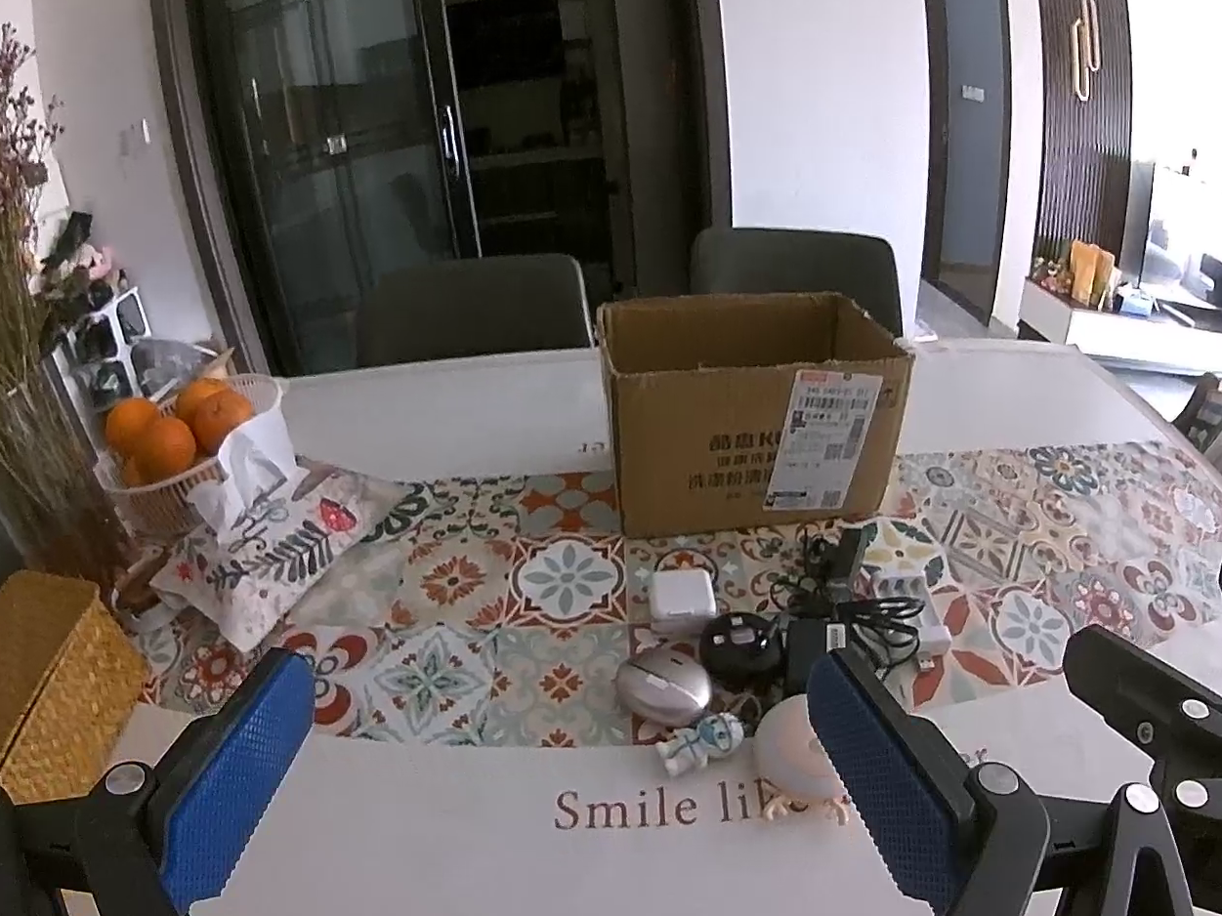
Answer with the object that is smaller in real life, the white charger cube seen at (684, 605) or the cardboard box seen at (705, 377).
white charger cube
For moving the white charger cube seen at (684, 605) to the cardboard box seen at (705, 377), state the direction in the image: up or down.
up
